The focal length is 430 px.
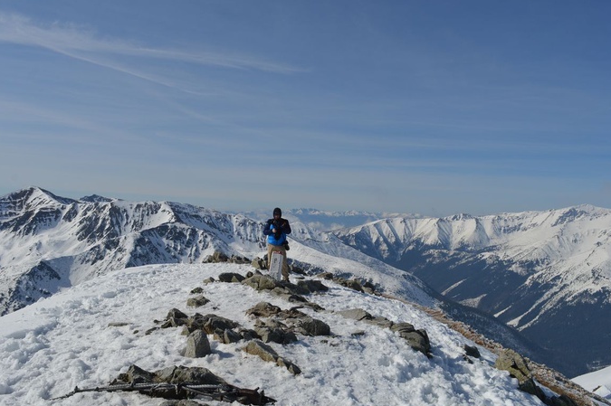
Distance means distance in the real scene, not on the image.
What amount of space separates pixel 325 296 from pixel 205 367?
13060 millimetres

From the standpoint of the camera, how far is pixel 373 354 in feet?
51.9

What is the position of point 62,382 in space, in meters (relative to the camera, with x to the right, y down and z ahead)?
(-6.98, 5.16, 12.22)

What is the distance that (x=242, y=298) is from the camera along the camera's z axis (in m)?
22.7

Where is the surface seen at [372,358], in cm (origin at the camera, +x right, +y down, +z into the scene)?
(238, 559, 1553)

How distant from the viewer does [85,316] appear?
19.3 meters

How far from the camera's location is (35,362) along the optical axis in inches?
540

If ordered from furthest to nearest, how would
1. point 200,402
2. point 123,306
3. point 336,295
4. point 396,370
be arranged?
point 336,295 → point 123,306 → point 396,370 → point 200,402

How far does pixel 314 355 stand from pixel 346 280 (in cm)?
2011

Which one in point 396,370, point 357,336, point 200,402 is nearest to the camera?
point 200,402

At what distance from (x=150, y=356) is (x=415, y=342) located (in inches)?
391

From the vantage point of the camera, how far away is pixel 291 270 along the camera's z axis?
36.1 meters

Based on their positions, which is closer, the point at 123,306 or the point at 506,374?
the point at 506,374

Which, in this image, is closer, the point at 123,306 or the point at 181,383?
the point at 181,383

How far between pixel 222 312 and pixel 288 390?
8552 millimetres

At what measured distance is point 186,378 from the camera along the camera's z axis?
11.9 m

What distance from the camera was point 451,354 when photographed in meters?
17.9

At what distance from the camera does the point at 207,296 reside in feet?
76.5

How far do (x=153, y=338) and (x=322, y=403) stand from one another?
726 centimetres

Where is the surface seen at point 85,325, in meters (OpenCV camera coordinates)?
(-9.32, 5.21, 18.04)

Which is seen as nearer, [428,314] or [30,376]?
[30,376]

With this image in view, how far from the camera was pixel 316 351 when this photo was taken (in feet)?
50.8

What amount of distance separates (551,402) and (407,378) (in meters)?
6.46
